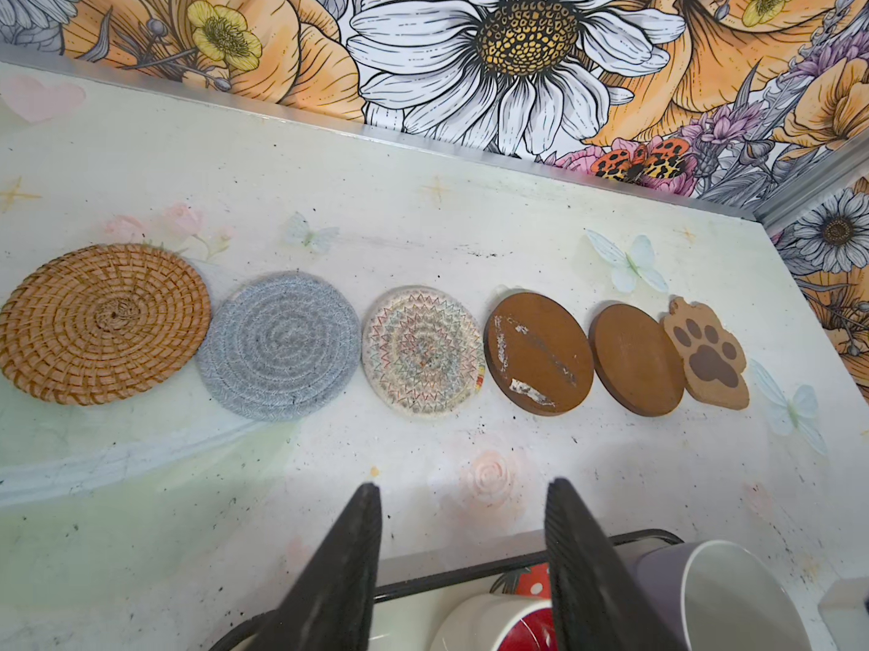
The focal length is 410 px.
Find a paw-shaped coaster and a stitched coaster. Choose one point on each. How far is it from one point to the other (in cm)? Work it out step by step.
Paw-shaped coaster: at (708, 347), depth ≈ 47.4 cm
Stitched coaster: at (278, 354), depth ≈ 29.5 cm
Offset across the image ≈ 41.2 cm
Depth offset = 47.4 − 29.5 = 17.9 cm
Straight-line distance = √(offset across the image² + depth offset²) = √(41.2² + 17.9²) = 44.9 cm
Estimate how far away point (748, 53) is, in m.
0.476
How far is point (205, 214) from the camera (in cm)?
33.5
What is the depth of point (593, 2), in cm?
40.4
